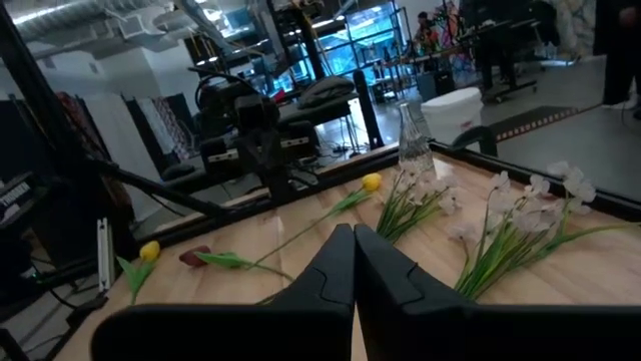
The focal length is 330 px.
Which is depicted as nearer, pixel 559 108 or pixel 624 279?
pixel 624 279

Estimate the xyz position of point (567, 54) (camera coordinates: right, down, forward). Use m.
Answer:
(3.808, -1.985, 5.031)

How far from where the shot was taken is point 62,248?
288.6 cm

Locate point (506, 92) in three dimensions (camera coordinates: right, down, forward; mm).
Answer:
(2387, -1163, 4222)

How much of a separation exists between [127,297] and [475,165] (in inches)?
25.93

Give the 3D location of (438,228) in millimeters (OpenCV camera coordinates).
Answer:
(160, 64, 454)

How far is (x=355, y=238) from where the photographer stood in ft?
0.298

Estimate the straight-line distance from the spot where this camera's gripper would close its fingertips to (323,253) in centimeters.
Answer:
3.1

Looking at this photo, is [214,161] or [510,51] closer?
[214,161]

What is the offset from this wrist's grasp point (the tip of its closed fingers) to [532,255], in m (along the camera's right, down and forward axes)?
(0.207, 0.058, 0.228)

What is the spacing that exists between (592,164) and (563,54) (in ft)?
13.243

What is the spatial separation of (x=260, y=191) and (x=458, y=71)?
15.347 feet

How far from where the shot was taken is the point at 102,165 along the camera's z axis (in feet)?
2.166

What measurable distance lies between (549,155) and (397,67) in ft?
9.686

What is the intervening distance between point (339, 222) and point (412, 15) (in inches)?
196.67

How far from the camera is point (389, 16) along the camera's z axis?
4.792 meters

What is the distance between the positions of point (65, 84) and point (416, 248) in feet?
18.278

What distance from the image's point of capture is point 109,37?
15.116 feet

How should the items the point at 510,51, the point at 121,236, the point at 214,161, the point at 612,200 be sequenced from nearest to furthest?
the point at 612,200
the point at 214,161
the point at 121,236
the point at 510,51

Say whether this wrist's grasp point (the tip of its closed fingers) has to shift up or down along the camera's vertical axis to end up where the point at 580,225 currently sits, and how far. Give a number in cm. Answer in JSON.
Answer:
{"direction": "down", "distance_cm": 3.0}

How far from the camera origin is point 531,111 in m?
3.470

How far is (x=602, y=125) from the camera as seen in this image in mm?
2593

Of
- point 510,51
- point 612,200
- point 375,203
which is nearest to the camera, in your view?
point 612,200

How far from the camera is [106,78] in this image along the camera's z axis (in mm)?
4667

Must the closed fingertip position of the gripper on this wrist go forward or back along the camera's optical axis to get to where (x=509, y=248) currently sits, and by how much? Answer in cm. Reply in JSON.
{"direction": "forward", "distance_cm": 23.4}

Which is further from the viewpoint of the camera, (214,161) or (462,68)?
(462,68)

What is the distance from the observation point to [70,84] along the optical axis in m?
4.433
